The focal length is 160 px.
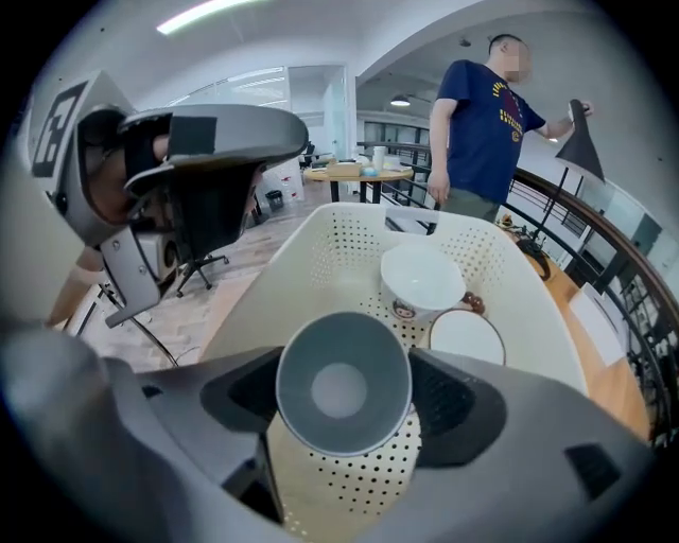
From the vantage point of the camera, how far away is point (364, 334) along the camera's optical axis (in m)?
0.094

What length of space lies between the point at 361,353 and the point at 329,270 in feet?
0.538

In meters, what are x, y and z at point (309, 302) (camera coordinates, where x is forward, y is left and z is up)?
(0.192, 0.047, -0.042)

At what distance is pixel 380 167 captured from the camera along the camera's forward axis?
108.7 cm

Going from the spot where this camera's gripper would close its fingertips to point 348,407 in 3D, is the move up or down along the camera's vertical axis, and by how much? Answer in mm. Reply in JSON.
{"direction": "down", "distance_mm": 34}

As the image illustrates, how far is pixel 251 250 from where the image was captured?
67.00 inches

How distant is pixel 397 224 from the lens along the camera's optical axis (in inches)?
67.60

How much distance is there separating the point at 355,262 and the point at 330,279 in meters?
0.049

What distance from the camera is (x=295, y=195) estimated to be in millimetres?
2616

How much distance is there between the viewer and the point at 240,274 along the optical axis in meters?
1.429

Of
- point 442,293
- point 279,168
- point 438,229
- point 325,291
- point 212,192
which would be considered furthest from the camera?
point 279,168

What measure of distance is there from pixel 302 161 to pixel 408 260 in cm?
539.0

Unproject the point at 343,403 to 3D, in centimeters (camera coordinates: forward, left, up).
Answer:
(8.3, 0.2, -8.5)

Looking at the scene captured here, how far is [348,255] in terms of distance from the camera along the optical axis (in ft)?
0.813

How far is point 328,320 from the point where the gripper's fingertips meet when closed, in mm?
27

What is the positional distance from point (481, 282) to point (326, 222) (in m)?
0.234

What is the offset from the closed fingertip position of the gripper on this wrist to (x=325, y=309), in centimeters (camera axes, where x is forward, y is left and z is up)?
(12.7, 2.6, -0.7)

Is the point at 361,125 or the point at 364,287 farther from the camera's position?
the point at 361,125

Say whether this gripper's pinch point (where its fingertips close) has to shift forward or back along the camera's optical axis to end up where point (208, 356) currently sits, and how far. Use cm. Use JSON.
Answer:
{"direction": "back", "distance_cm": 3.9}

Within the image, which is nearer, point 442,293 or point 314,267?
point 442,293

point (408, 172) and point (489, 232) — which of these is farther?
point (408, 172)

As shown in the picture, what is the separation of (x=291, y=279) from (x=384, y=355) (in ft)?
0.352

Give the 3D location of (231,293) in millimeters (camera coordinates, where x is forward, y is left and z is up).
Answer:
(292, 243, -51)

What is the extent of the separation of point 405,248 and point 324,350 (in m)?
0.167

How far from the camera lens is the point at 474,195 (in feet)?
1.745

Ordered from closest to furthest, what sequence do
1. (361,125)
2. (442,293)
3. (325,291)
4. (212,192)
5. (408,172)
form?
(212,192) → (442,293) → (325,291) → (408,172) → (361,125)

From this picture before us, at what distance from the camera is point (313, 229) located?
0.185 meters
